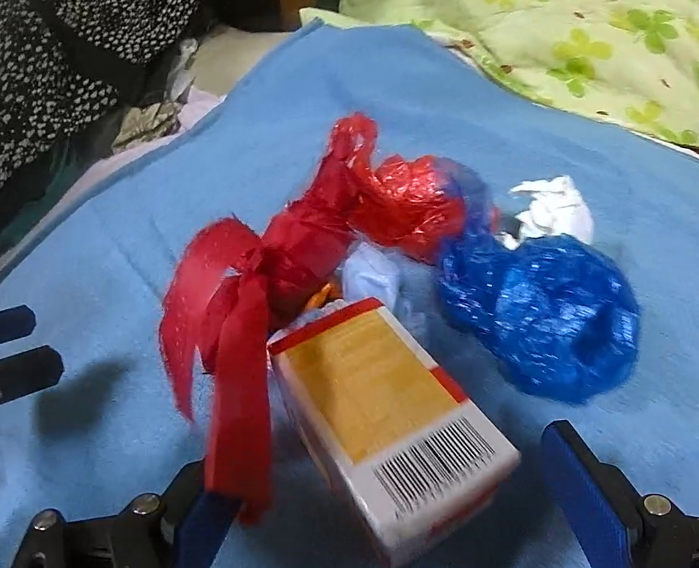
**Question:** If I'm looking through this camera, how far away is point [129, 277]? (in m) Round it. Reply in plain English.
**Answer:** Point [129, 277] is at a depth of 0.27 metres.

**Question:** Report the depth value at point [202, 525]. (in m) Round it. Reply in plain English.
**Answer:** Point [202, 525] appears at a camera distance of 0.07 metres.

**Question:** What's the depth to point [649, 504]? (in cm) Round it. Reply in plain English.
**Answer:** The estimated depth of point [649, 504] from the camera is 6 centimetres.

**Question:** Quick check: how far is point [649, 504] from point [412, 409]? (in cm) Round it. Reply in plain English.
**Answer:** The real-world distance between point [649, 504] and point [412, 409] is approximately 7 centimetres.

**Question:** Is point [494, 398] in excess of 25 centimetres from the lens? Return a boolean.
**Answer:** False

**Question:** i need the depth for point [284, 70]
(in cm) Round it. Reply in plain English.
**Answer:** The z-distance from the camera to point [284, 70] is 50 centimetres.

